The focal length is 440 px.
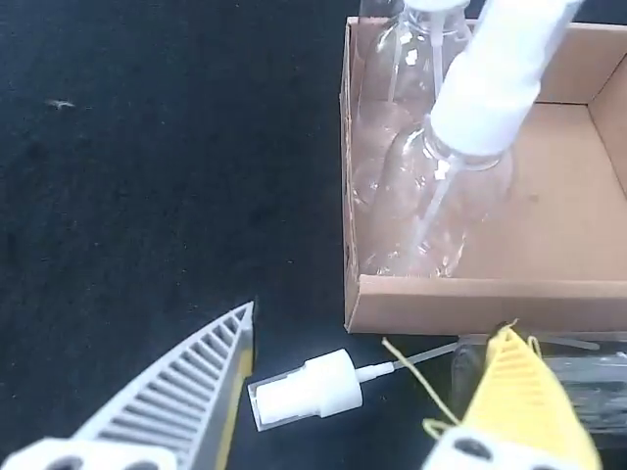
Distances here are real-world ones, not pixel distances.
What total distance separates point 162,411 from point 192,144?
7.56 inches

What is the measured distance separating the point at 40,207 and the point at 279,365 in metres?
0.150

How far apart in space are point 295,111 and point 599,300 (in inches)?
7.20

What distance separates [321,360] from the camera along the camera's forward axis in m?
0.188

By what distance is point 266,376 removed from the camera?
0.195m

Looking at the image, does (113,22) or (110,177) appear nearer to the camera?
(110,177)

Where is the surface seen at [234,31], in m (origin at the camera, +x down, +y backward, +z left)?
(-0.135, -0.304, 0.045)

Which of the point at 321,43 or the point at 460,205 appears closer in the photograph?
the point at 460,205

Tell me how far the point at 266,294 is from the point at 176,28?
0.664ft

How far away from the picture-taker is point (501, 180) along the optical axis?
0.454 feet

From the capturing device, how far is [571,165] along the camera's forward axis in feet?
0.823

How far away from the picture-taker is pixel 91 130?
0.849ft

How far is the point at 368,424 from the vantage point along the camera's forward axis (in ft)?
0.611

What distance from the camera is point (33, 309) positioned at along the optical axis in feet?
0.679

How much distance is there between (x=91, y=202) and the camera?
23.5cm

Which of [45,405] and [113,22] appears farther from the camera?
[113,22]

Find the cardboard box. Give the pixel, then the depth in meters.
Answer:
(588,166), 0.251 meters

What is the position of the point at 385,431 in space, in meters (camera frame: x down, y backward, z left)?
(0.084, -0.185, -0.035)
